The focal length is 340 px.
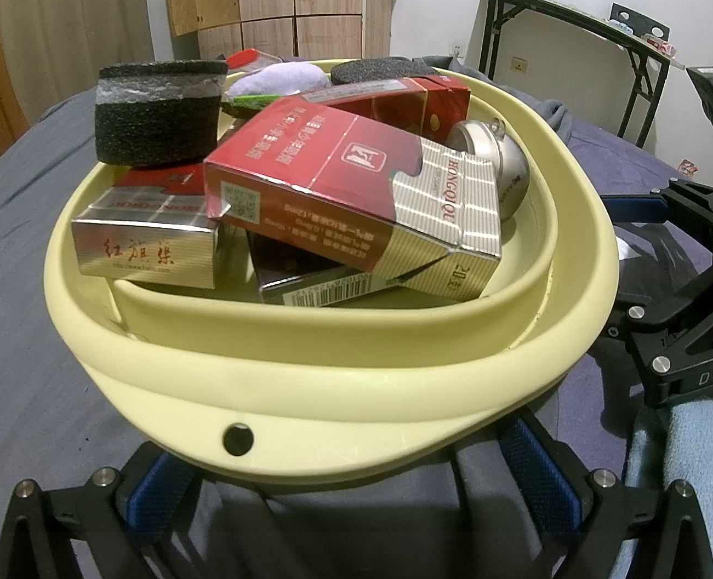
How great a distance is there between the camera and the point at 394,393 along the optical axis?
0.065 m

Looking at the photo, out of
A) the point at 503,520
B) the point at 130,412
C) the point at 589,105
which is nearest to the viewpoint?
the point at 130,412

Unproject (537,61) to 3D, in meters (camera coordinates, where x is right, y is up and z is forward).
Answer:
(1.147, 1.464, 1.511)

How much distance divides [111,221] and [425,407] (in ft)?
0.339

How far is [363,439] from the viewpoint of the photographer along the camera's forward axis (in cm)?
6.2

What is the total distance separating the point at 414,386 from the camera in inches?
2.60

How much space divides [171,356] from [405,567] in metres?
0.094

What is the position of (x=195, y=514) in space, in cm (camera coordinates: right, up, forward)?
(-5.4, -7.6, 8.4)

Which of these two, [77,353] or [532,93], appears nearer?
[77,353]

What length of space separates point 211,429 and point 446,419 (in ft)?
0.164

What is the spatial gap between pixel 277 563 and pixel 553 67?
7.996ft

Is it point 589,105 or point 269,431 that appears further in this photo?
point 589,105

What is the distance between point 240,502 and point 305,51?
202.4 cm

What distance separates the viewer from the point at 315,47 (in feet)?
4.889

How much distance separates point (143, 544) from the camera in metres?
0.046

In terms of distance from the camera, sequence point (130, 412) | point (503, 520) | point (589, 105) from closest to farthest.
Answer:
point (130, 412) → point (503, 520) → point (589, 105)

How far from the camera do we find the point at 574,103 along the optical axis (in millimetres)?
1595

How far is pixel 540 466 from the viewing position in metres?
0.070

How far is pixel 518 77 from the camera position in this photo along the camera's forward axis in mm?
1654

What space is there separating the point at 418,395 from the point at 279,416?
0.029m

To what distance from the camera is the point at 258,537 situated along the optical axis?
0.080m

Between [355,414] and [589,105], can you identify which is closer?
[355,414]

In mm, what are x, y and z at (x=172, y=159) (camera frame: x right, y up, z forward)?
(-67, 49, 103)
